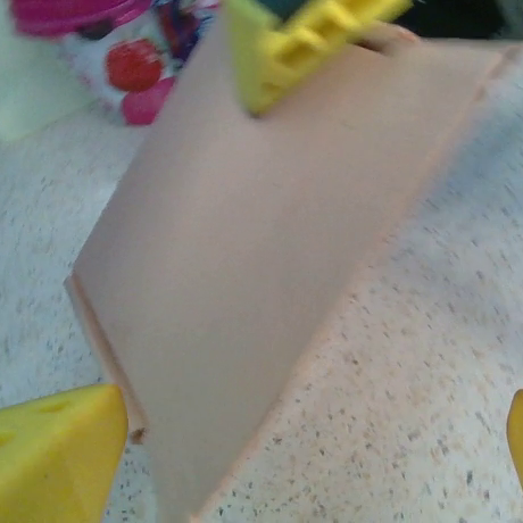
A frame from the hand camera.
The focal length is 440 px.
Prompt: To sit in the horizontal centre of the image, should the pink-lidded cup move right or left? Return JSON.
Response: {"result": "right"}

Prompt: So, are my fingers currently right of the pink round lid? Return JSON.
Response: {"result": true}

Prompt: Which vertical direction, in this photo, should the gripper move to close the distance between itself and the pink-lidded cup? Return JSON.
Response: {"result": "up"}

